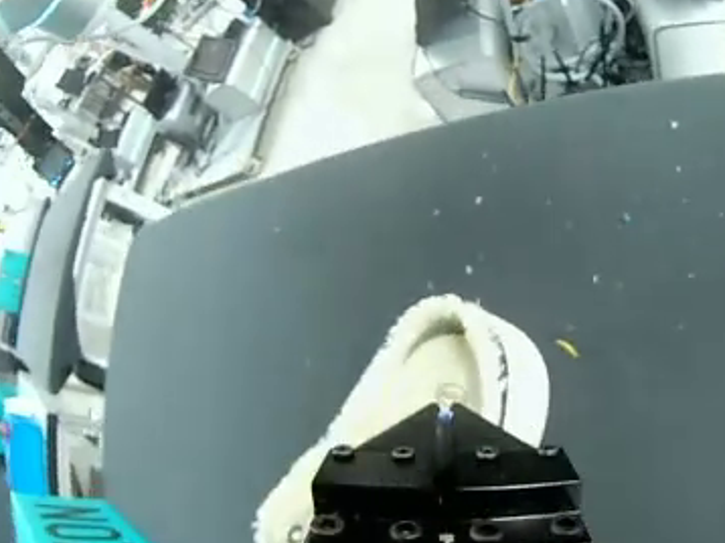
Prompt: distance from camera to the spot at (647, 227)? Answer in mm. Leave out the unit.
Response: 179

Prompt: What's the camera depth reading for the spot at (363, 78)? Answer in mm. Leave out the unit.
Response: 1549

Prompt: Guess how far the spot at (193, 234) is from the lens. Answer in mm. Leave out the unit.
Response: 458

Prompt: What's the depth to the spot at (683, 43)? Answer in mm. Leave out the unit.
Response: 608

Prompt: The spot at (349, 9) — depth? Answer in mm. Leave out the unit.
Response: 1828

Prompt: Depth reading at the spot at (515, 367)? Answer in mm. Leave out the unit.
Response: 169

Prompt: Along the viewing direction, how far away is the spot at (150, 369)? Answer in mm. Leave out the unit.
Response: 444

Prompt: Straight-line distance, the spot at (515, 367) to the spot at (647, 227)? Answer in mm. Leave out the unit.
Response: 100

